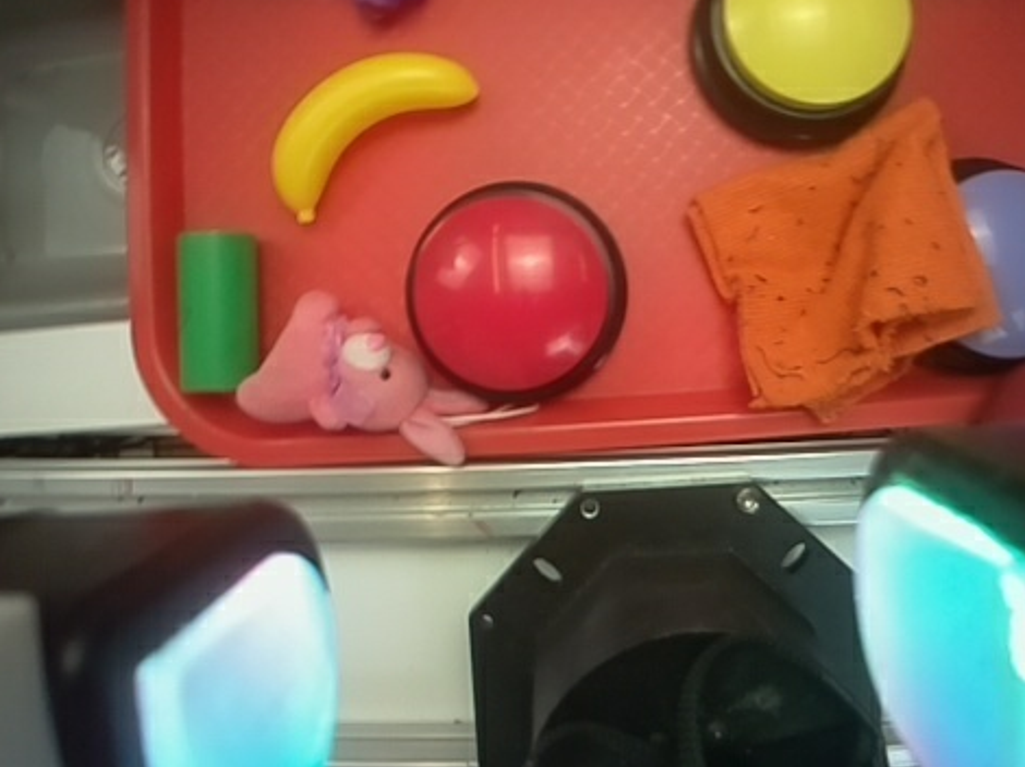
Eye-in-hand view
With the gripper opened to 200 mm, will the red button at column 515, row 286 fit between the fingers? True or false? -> True
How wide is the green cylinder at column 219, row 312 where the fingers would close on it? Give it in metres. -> 0.028 m
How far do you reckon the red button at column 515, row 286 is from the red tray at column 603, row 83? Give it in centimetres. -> 9.6 cm
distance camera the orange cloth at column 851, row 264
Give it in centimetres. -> 26.4 cm
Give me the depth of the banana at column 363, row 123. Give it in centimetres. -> 27.3 cm
